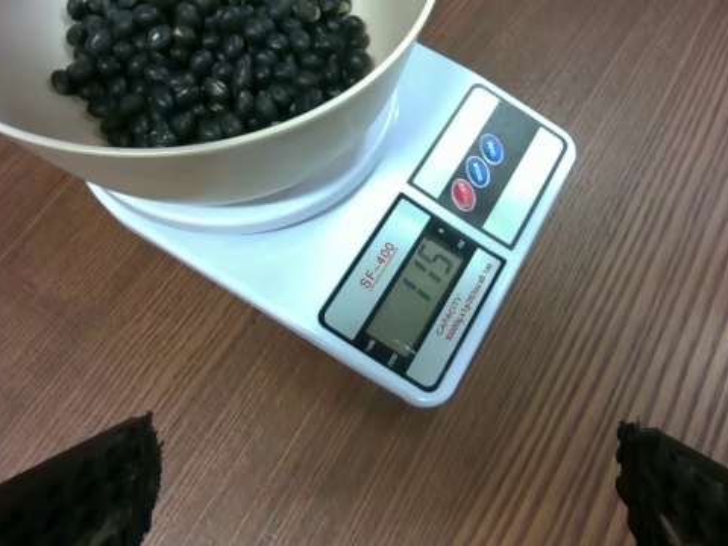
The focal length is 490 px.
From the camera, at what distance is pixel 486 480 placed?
201 millimetres

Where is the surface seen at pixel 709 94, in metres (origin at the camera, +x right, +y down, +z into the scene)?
(0.199, -0.103, 0.268)

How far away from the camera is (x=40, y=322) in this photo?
22.0 cm

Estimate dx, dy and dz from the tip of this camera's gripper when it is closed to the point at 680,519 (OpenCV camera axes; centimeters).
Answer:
(4.5, 0.6, -1.9)

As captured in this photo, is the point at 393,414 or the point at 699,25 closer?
the point at 393,414

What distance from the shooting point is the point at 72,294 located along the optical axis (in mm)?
224

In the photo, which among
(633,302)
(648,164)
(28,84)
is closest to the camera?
(28,84)

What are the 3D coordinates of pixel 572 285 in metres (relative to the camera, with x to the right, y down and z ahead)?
(0.100, 0.006, 0.229)

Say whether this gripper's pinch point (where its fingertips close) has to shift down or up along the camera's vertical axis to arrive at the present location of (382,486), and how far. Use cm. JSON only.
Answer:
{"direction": "down", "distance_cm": 5.3}

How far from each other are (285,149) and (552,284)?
14.8 centimetres

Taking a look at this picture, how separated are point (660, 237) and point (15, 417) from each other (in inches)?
11.88

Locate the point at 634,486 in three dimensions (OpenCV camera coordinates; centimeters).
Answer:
(5.2, 4.1, 9.0)

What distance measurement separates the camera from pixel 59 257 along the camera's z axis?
0.230 metres

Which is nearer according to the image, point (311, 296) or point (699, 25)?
point (311, 296)

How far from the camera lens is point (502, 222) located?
0.220m

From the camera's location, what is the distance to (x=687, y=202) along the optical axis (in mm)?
245

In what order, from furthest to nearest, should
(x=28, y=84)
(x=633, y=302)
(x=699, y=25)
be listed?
(x=699, y=25), (x=633, y=302), (x=28, y=84)

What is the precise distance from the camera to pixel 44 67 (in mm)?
200

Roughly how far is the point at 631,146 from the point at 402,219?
0.142 metres

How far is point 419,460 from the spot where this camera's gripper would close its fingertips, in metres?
0.119

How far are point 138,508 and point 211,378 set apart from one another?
0.405 ft

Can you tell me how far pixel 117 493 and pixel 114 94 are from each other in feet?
0.534

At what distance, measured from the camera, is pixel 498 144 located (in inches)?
9.05

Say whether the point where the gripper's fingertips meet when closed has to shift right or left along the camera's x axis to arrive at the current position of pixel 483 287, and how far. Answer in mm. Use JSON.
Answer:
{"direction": "right", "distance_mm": 45}

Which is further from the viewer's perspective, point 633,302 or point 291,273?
point 633,302

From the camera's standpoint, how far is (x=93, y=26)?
0.202 metres

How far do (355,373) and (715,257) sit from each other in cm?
19.0
